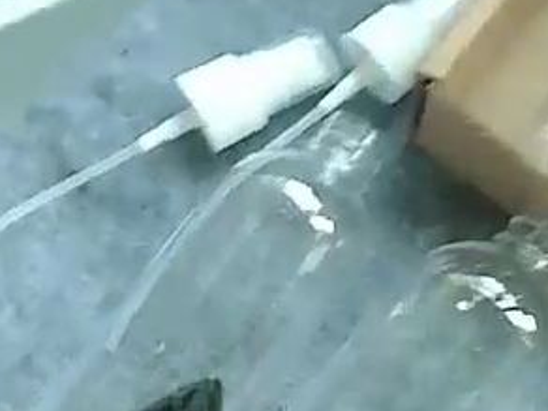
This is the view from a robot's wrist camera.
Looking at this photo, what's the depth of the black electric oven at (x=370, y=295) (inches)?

I don't see a black electric oven.

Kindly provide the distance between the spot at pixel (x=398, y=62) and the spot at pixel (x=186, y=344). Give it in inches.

Straight line: 3.7 inches.

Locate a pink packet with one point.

I don't see a pink packet.

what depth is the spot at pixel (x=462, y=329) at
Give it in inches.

Somewhere near 8.6 inches.

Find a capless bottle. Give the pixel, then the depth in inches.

(x=436, y=342), 8.6 inches

